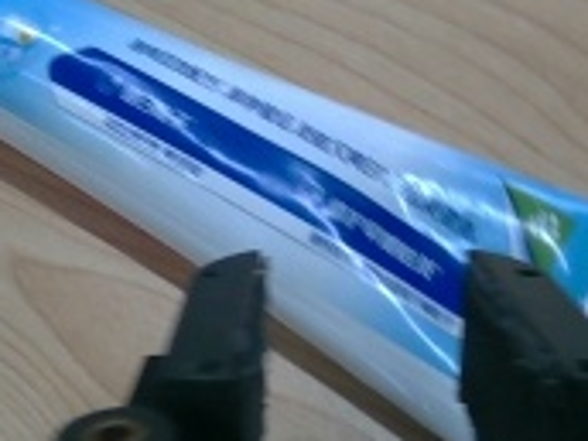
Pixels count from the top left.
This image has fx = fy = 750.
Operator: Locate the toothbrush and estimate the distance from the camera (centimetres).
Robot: I can't spot any toothbrush.
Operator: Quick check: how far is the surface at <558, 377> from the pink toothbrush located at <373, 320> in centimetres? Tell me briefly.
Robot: No pink toothbrush in view, so I can't say.
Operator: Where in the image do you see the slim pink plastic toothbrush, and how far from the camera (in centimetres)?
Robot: I can't spot any slim pink plastic toothbrush.
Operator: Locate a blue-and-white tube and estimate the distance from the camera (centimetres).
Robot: <244, 152>, 14.7 cm
